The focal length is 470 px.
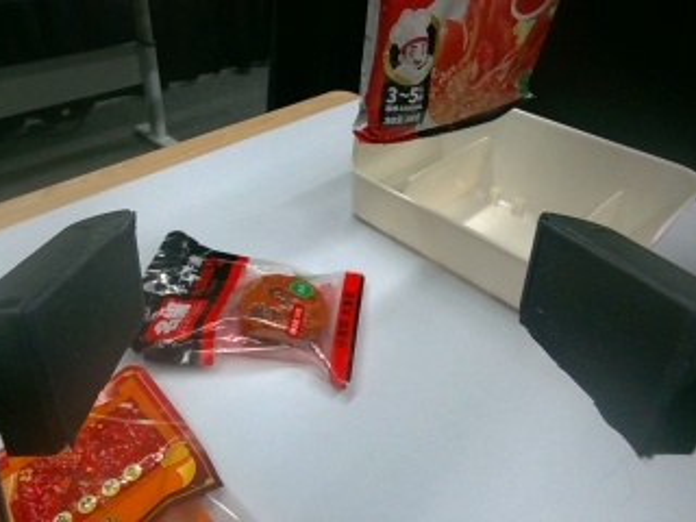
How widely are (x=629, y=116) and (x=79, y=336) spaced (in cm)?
96.9

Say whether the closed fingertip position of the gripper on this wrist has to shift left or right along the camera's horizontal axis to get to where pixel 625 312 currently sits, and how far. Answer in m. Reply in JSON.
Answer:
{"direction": "right", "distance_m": 0.049}

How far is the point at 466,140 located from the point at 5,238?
420 millimetres

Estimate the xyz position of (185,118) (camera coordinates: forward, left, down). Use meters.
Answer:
(2.097, 0.742, -0.652)

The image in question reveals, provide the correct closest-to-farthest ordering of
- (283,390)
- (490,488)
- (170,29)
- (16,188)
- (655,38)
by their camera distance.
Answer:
(490,488) → (283,390) → (655,38) → (16,188) → (170,29)

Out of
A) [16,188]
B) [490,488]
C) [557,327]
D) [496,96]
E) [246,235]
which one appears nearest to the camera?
[557,327]

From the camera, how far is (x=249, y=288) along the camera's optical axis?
0.323 metres

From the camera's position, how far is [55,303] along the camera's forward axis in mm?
63

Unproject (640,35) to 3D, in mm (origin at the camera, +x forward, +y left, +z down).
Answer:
(816, -477, -369)

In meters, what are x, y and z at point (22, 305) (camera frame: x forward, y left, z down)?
(0.058, 0.042, 0.006)

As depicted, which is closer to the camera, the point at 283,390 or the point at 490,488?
the point at 490,488

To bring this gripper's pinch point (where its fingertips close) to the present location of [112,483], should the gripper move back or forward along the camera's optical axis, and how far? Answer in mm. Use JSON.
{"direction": "forward", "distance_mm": 110}

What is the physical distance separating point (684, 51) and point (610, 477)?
755 millimetres

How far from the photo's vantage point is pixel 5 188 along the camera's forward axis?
153.4 cm

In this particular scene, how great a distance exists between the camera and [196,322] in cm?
29.0

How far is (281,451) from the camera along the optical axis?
25.2 centimetres

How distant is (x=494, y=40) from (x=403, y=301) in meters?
0.186

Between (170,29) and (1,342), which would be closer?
(1,342)

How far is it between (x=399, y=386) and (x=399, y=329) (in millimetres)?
48

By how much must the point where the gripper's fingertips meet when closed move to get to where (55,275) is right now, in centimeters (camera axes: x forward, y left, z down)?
(-4.2, 3.7, 0.7)

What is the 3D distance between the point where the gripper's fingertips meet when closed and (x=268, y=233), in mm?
303

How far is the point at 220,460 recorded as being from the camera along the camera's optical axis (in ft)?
0.797

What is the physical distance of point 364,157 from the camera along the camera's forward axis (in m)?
0.418

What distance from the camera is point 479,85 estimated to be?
332mm

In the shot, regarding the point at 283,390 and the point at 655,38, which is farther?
the point at 655,38

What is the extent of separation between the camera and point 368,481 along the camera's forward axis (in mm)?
246

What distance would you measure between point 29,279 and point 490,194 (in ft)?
1.495
